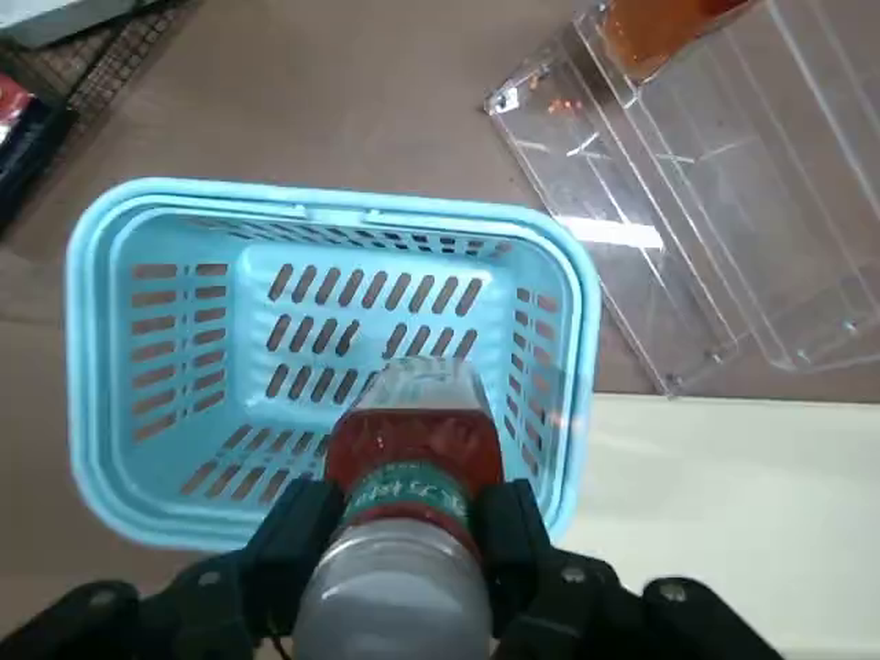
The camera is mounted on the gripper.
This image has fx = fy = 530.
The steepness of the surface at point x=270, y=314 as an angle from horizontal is 2°.
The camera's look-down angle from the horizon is 82°.
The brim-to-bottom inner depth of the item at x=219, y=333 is 180 millimeters.
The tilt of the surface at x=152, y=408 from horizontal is 85°.
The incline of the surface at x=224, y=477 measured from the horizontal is 83°.
